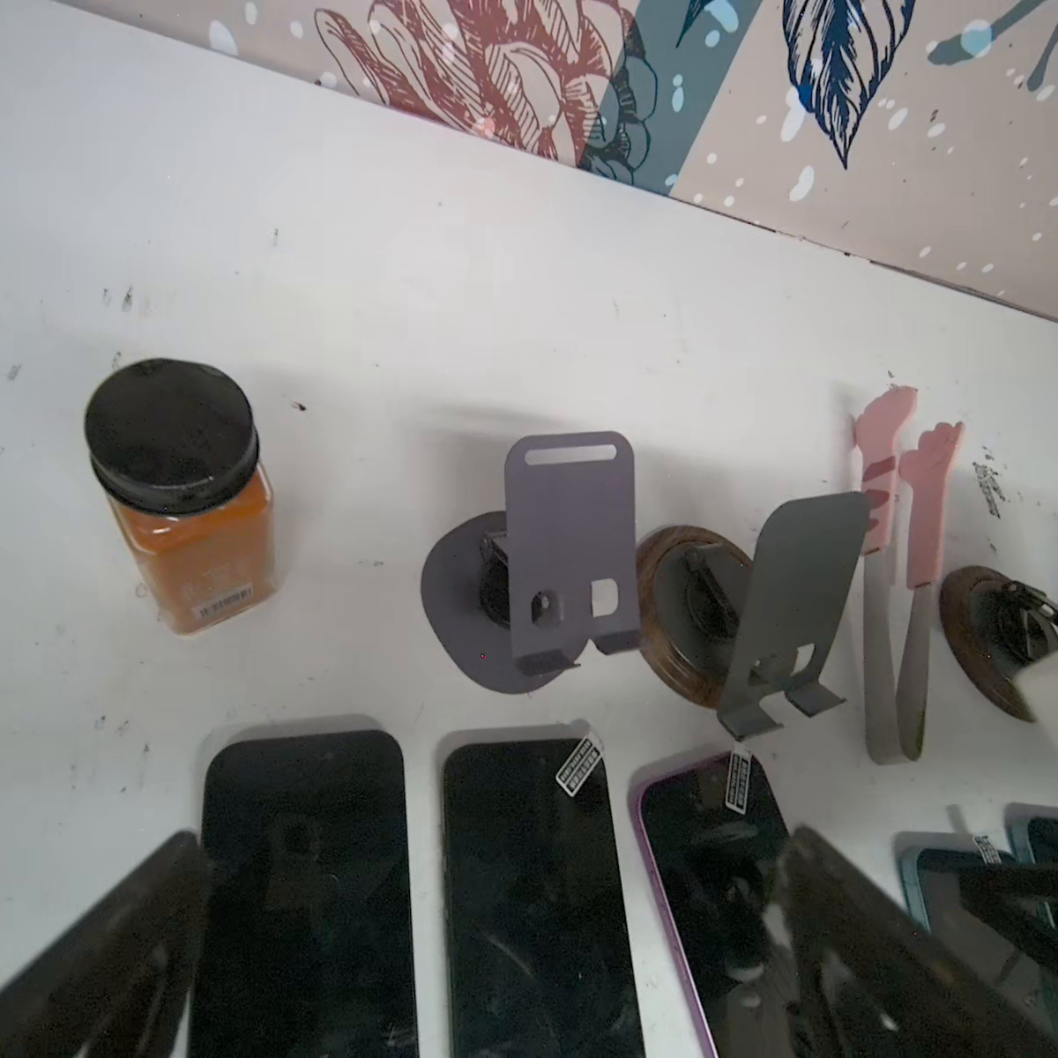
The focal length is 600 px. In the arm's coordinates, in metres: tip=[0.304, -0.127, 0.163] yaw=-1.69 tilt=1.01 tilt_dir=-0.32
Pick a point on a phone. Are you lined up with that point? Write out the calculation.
Phone: at (536, 923)
Spot straight below the gripper: (360, 871)
Offset right in the image: about 0.069 m
Offset up in the image: about -0.017 m
Image right, in the arm's axes = (cos(yaw), sin(yaw)) = (cos(-1.69), sin(-1.69)) = (-0.119, -0.993)
Image up, in the arm's axes = (-sin(yaw), cos(yaw)) = (0.993, -0.119)
Move = offset right * image right + offset up * image up = 0.069 * (-0.119, -0.993) + (-0.017) * (0.993, -0.119) = (-0.025, -0.066) m
Goal = tip + move = (0.304, -0.127) + (-0.025, -0.066) = (0.279, -0.193) m
Length of the move = sqrt((-0.025)^2 + (-0.066)^2) = 0.071 m
Lined up (within 0.02 m)? 0.071 >= 0.02, so no
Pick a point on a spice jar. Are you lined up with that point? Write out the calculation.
Spice jar: at (172, 435)
Spot straight below the gripper: (360, 871)
Offset right in the image: about -0.073 m
Offset up in the image: about 0.096 m
Image right, in the arm's axes = (cos(yaw), sin(yaw)) = (cos(-1.69), sin(-1.69)) = (-0.119, -0.993)
Image up, in the arm's axes = (-sin(yaw), cos(yaw)) = (0.993, -0.119)
Move = offset right * image right + offset up * image up = -0.073 * (-0.119, -0.993) + 0.096 * (0.993, -0.119) = (0.104, 0.061) m
Goal = tip + move = (0.304, -0.127) + (0.104, 0.061) = (0.408, -0.066) m
Length of the move = sqrt(0.104^2 + 0.061^2) = 0.121 m
Lined up (within 0.02 m)? 0.121 >= 0.02, so no
